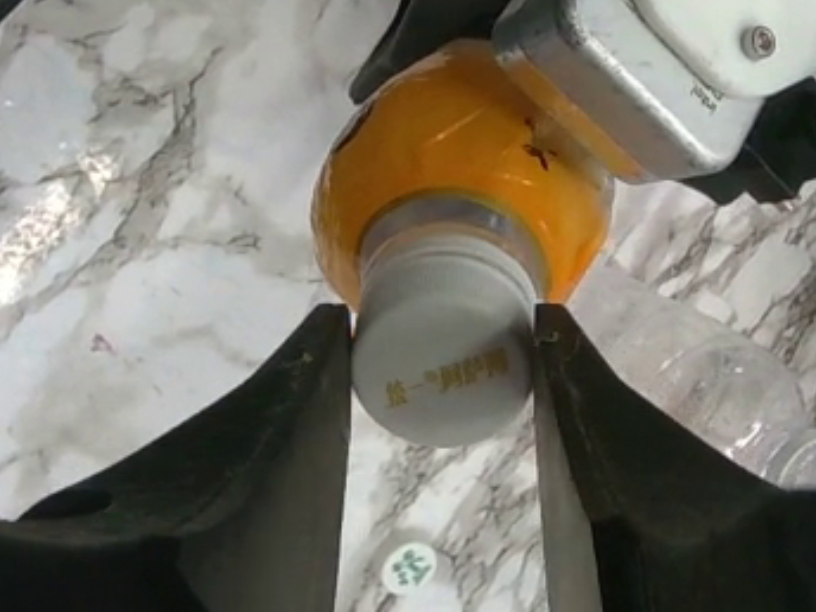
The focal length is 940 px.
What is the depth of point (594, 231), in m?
0.178
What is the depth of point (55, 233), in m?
0.354
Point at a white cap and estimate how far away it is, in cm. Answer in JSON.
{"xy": [444, 319], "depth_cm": 13.8}
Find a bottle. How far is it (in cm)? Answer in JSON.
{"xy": [461, 212], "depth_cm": 15.5}
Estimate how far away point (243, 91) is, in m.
0.371
